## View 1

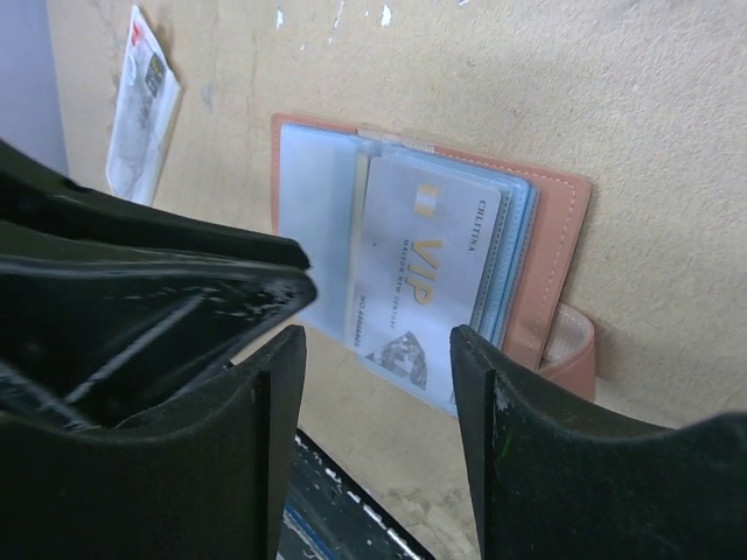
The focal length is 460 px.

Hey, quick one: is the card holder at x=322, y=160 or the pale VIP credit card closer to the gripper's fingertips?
The pale VIP credit card
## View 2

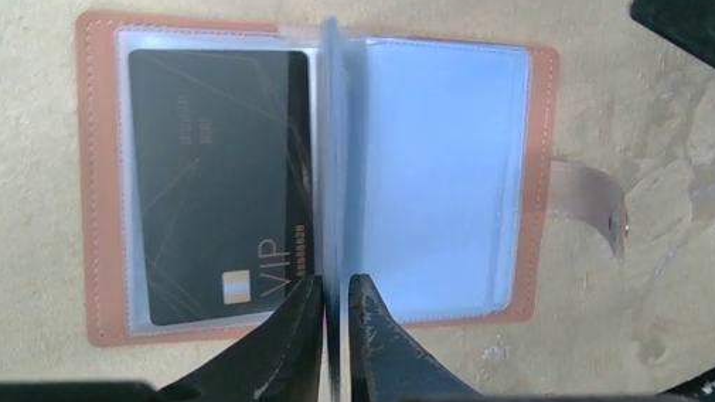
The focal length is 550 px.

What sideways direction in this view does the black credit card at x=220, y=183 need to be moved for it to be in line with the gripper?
Right
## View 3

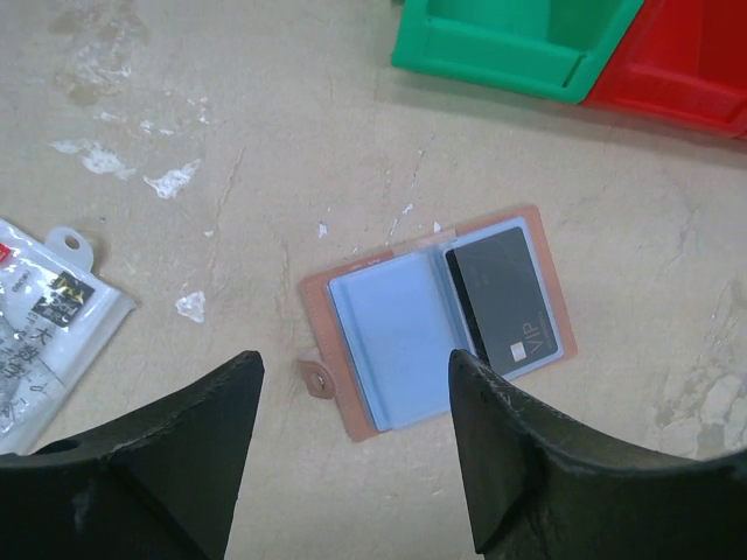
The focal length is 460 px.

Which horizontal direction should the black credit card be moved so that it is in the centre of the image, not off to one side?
Left
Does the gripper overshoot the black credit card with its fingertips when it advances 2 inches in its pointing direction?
No
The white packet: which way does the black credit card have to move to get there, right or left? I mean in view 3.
Left
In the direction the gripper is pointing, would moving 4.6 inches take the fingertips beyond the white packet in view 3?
Yes
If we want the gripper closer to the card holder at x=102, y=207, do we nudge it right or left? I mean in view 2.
Left
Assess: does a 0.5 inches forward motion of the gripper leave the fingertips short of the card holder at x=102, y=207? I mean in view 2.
Yes
